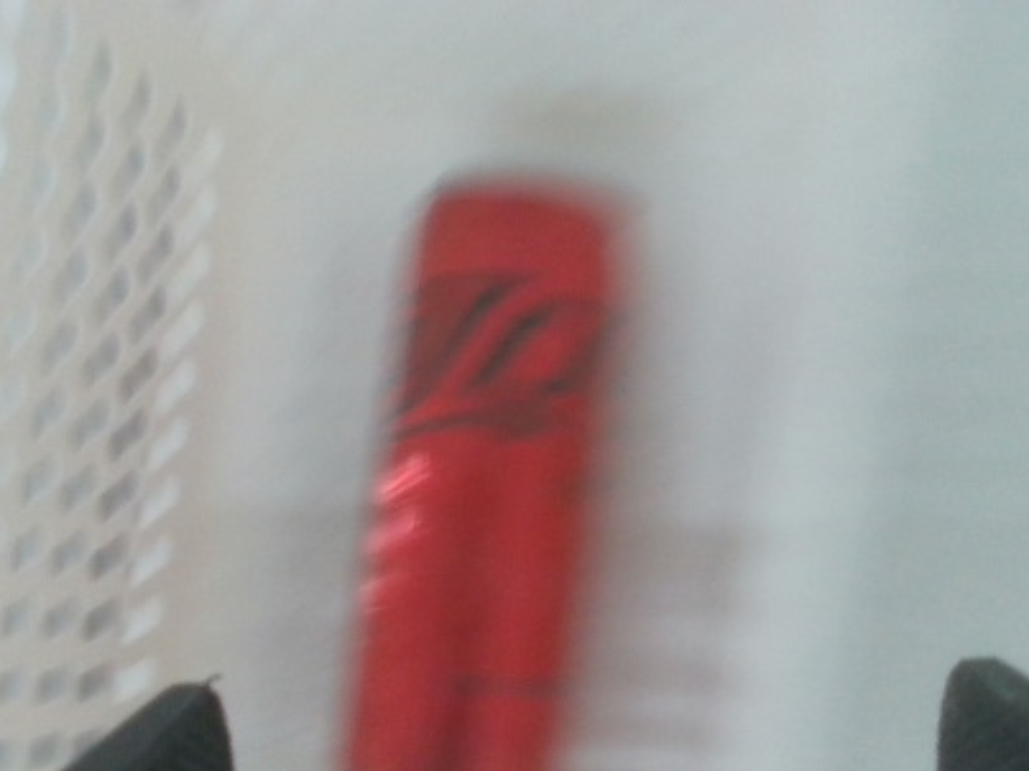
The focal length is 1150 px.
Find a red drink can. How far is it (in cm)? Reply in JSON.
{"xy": [478, 486], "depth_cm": 25.4}
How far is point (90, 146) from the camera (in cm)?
26.0
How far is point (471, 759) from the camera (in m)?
0.251
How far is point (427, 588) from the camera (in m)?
0.253
